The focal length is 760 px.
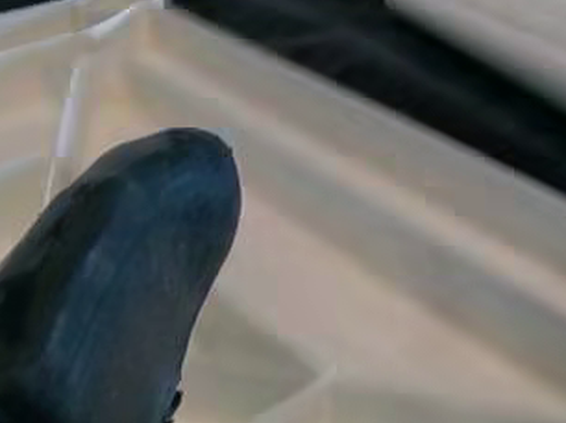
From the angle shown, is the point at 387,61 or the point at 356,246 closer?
the point at 356,246

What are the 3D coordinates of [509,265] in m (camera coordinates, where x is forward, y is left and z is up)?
(0.254, -0.079, -0.019)

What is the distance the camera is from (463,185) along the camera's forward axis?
11.49 inches

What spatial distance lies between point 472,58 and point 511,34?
2.8cm

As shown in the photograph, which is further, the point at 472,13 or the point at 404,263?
the point at 472,13

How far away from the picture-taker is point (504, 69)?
0.42 metres

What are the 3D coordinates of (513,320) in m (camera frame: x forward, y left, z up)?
(0.233, -0.073, -0.035)

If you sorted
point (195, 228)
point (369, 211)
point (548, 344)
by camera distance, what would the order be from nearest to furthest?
point (195, 228) → point (548, 344) → point (369, 211)

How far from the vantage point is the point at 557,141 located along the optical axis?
338mm

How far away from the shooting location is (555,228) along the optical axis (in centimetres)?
26.4

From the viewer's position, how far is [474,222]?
275mm

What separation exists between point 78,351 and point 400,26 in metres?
0.46

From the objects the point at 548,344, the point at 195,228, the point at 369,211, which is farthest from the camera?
the point at 369,211

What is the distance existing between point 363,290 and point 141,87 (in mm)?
195

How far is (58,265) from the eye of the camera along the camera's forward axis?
69 millimetres

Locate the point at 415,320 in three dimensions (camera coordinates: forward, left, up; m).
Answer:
(0.241, -0.043, -0.035)

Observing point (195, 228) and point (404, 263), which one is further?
point (404, 263)

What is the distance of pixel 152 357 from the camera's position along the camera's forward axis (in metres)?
0.08

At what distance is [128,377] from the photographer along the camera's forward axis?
0.08 meters

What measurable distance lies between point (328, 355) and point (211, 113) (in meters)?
0.17

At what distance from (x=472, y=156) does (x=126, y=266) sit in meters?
0.25

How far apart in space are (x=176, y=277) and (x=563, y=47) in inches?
15.19

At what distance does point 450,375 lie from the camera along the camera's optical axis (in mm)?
222
